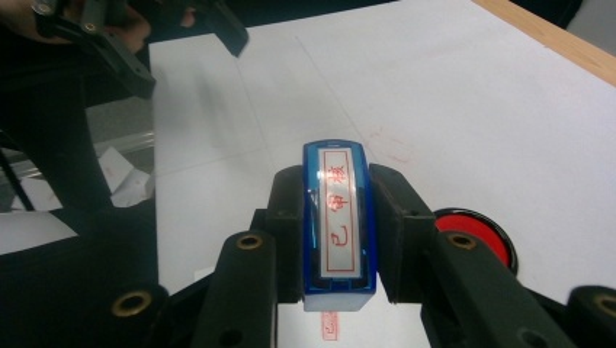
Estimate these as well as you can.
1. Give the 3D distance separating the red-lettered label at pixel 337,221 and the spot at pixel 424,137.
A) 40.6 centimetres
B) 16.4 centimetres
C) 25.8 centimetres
C) 25.8 centimetres
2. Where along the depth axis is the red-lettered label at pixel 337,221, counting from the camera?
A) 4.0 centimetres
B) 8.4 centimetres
B) 8.4 centimetres
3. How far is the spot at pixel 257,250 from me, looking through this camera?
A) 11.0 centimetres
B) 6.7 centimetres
B) 6.7 centimetres
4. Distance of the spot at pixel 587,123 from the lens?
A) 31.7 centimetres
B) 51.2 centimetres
A) 31.7 centimetres
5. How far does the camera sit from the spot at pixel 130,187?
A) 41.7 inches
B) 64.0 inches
A) 41.7 inches
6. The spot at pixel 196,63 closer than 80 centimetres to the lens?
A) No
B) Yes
B) Yes
